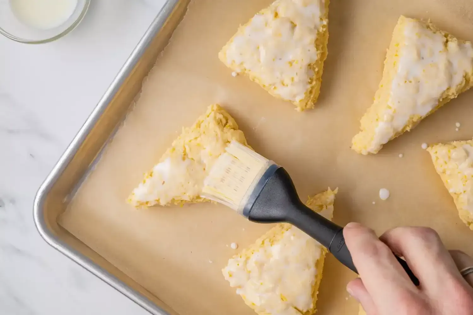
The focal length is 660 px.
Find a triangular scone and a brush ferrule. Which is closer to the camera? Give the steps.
Triangular scone: pixel (188, 161), depth ≈ 46.2 cm
Brush ferrule: pixel (257, 189), depth ≈ 41.7 cm
Depths: 41.7 < 46.2
Closer: brush ferrule
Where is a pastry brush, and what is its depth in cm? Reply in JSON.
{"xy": [271, 199], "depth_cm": 41.8}
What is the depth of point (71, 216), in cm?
47.5
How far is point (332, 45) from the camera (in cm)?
47.9
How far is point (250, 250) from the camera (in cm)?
46.7
